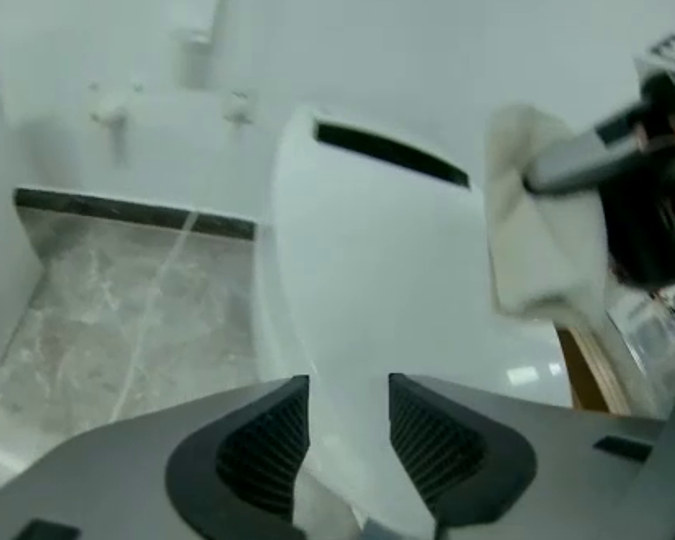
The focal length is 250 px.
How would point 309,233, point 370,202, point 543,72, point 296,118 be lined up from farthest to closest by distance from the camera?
1. point 543,72
2. point 296,118
3. point 370,202
4. point 309,233

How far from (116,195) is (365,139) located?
0.83m

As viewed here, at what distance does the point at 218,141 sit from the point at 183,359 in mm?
567

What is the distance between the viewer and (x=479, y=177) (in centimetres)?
72.6

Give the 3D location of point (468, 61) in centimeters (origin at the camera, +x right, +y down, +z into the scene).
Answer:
(33.3, -53.4, 46.7)

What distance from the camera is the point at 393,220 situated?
281mm

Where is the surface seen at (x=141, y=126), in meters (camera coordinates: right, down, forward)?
(-0.534, -0.382, 0.508)

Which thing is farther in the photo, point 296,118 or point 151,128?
point 151,128

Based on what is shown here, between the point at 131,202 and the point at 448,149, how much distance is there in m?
1.02

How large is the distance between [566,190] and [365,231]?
0.593ft

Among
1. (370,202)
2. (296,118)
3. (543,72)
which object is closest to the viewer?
(370,202)

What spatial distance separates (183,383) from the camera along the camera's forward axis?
50.0 cm

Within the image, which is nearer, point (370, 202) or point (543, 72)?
point (370, 202)

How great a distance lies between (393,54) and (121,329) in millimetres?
958

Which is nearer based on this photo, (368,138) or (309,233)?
(309,233)

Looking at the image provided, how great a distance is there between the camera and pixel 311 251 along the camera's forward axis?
0.22 m

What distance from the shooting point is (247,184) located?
0.68m

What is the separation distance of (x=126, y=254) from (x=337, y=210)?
0.77 metres

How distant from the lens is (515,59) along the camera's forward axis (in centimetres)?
45.2

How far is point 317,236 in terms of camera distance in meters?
0.23

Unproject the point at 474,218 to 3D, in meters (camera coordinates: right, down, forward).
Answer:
(0.221, -0.082, 0.360)

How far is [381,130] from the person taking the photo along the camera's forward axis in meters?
0.37

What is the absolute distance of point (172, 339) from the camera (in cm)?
55.2
